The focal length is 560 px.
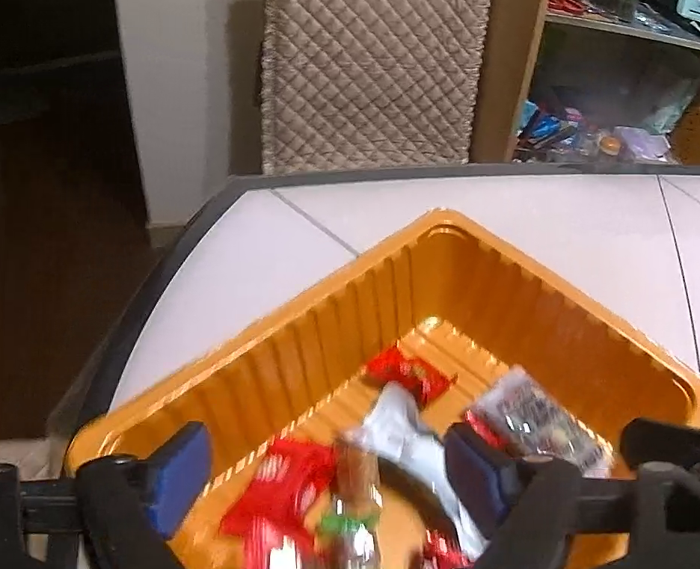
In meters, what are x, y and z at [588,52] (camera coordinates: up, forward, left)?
(0.617, 1.297, -0.637)

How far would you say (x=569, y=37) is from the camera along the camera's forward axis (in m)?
1.27

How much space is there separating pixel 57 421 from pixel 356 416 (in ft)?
0.62

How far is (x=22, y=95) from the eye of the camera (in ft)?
7.19

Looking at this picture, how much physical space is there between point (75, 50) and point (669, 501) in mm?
2967

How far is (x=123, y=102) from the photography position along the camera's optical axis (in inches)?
82.29

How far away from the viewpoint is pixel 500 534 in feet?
0.24

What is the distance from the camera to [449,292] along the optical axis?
36.9 cm

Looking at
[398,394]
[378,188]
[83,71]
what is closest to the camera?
[398,394]

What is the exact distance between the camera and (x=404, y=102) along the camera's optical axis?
42.26 inches

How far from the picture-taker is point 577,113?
1148 millimetres

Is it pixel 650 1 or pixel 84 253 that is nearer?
pixel 650 1

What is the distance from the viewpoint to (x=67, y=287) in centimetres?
136.2

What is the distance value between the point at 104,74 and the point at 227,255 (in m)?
2.36

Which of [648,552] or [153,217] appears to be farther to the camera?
[153,217]

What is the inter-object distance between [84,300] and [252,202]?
1.06m

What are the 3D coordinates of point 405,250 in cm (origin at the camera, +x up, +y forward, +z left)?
(2.1, 33.5, -3.4)

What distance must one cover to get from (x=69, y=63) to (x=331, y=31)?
2.10 m

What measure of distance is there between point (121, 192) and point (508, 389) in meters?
1.61

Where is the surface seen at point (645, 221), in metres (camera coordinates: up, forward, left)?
(0.064, 0.499, -0.296)

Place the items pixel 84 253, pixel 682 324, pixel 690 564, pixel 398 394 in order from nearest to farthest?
pixel 690 564 < pixel 398 394 < pixel 682 324 < pixel 84 253

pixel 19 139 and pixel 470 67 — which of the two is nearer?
pixel 470 67

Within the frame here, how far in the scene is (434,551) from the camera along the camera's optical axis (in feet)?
0.80
